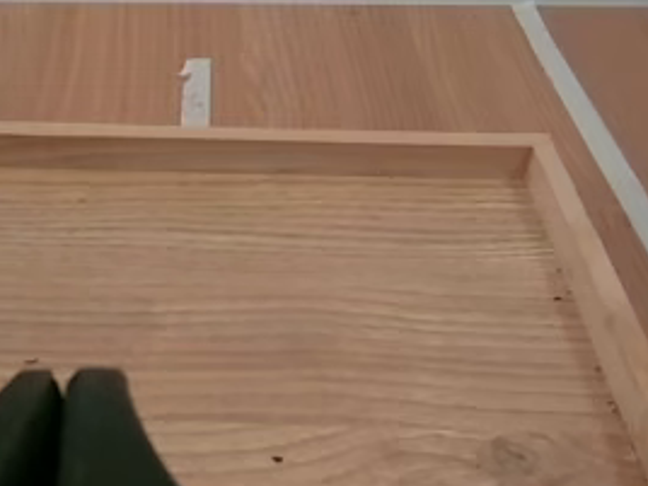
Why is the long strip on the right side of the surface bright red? It isn't red; it's a whitish grey.
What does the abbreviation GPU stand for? Graphics processing unit
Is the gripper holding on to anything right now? No, nothing that I can see.
How far does the spot at pixel (279, 226) sit from the wooden tray at (192, 146)? Tell me briefly. ~45 mm
Quick one: depth of the spot at pixel (240, 54)? Tell me briefly. It's about 433 mm away.
Please report the distance between the lens and the wooden tray at (192, 146). Tell me briefly. Its depth is about 340 mm.
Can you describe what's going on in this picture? A shallow wooden tray with a raised rim sits on a brown wood-grain surface, with a few dark specks scattered inside it. Strips of pale tape are stuck to the surface around it, and dark gripper fingertips poke in at the bottom left.
Between the spot at pixel (516, 453) and the spot at pixel (228, 301), how far is it? Tell me briefly. roughly 94 mm
